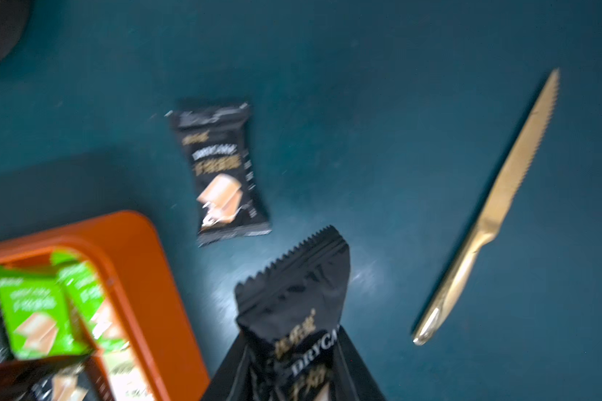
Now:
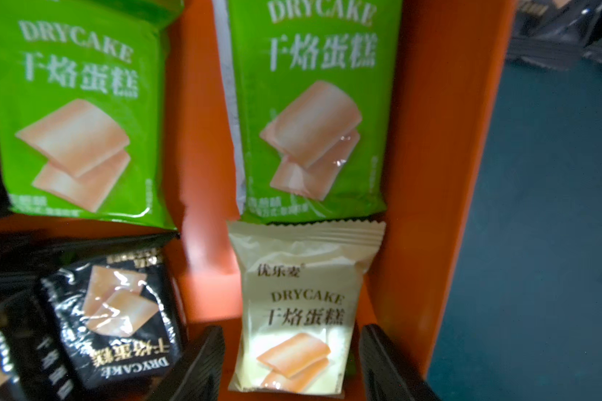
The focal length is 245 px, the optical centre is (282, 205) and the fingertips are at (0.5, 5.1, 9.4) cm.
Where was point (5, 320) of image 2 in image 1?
out of view
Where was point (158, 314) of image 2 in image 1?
[86, 396]
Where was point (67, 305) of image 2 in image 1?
[44, 396]
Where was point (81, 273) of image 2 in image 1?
[48, 380]
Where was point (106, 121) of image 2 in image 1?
[46, 317]
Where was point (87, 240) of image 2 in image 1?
[52, 362]
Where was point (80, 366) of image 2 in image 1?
out of view
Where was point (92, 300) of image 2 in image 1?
[56, 393]
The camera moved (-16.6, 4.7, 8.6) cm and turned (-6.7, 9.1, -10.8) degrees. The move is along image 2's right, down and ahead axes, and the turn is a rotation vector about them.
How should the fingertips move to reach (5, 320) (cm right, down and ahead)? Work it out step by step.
In image 1: out of view, so can't triangulate
Depth by eye: about 7.7 cm
Right of the camera: about -8.8 cm
Down from the camera: about 3.4 cm
From the fingertips = (right, down, depth) - fingertips = (-8.8, 3.4, 7.7) - (0.5, 5.1, 9.4) = (-9.3, -1.7, -1.7) cm
Between the fingers? no
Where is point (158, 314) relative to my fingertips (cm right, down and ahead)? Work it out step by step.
In image 1: (86, 396)
Lens distortion: small
With the camera's turn undone = (86, 396) rotated by (6.7, -9.1, 10.8) degrees = (-3, 334)
Parallax in x = -3 - 158 = -161 px
Pixels from centre = -3 - 282 = -285 px
Depth = (focal length * move right - pixels from centre * move ahead) / parallax = (245 * (-16.6) - (-285) * 8.6) / (-161) = (-4067 - (-2451)) / (-161) = -1616 / (-161) = 10.0 cm
Right of the camera: about -5.1 cm
Down from the camera: about 4.2 cm
From the fingertips = (right, down, depth) - fingertips = (-5.1, 4.2, 10.0) - (0.5, 5.1, 9.4) = (-5.6, -0.9, 0.6) cm
Between the fingers? no
